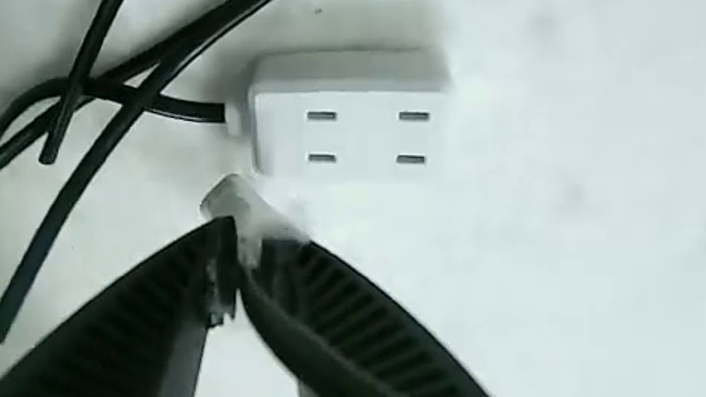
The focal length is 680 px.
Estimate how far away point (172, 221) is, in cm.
20.7
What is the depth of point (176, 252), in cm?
12.2
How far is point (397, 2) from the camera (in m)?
0.167
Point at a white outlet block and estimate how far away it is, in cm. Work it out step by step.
Pixel: (348, 112)
Endpoints: (247, 116), (447, 113)
Size in the image = sqrt((447 - 247)^2 + (116 - 113)^2) = 200 px
True size: about 4.8 cm
Distance = focal length * true size / size in the image = 680 * 4.8 / 200 = 16.3 cm
